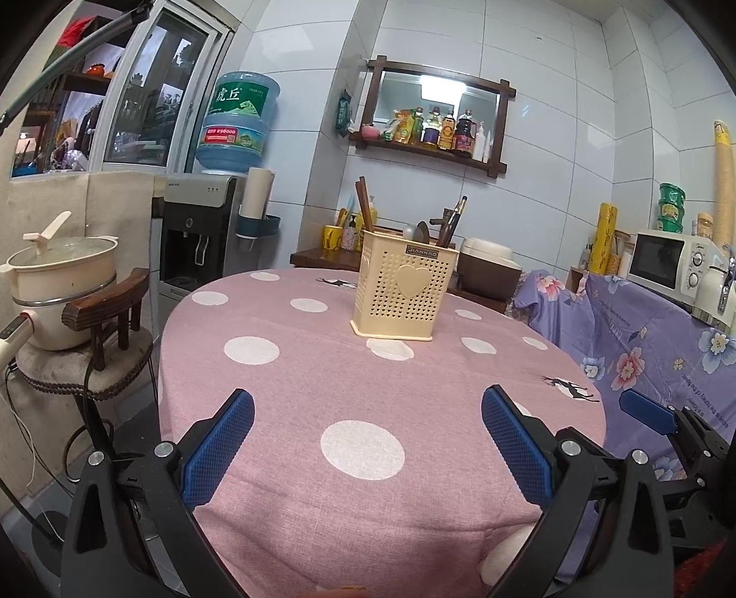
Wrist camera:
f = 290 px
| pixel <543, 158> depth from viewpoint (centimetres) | 113 |
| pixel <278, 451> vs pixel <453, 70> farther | pixel <453, 70> |
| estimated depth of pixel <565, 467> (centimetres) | 6 |
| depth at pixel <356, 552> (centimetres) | 12 |
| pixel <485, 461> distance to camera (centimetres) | 21 |
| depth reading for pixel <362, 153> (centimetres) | 130 |
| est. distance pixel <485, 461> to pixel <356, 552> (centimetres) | 14 |
